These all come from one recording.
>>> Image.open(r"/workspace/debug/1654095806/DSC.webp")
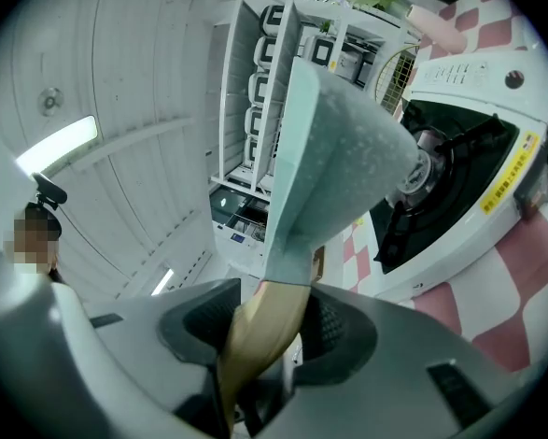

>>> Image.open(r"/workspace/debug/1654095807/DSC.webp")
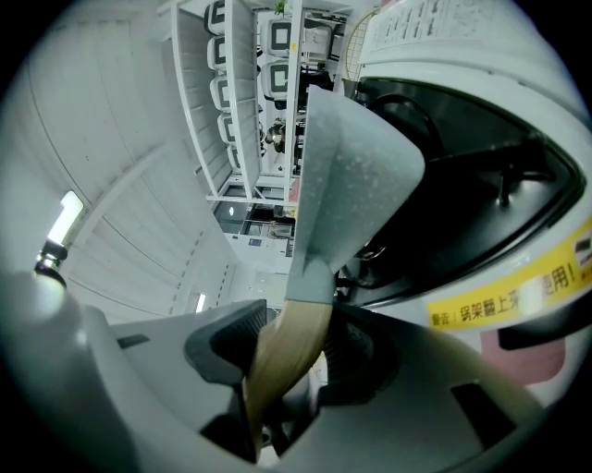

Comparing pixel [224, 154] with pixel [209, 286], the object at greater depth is pixel [209, 286].
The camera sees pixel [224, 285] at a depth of 3.78 metres.
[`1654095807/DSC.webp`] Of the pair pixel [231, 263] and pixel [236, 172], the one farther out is pixel [231, 263].
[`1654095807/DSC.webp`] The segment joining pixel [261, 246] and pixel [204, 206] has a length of 2.45 metres.
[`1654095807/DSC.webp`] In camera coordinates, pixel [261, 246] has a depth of 4.67 metres.
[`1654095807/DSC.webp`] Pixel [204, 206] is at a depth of 2.56 metres.
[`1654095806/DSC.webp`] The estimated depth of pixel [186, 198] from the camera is 2.47 metres.
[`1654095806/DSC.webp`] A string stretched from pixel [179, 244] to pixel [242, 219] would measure 2.75 metres.
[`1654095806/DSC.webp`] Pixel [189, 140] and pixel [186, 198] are 1.11 metres apart.
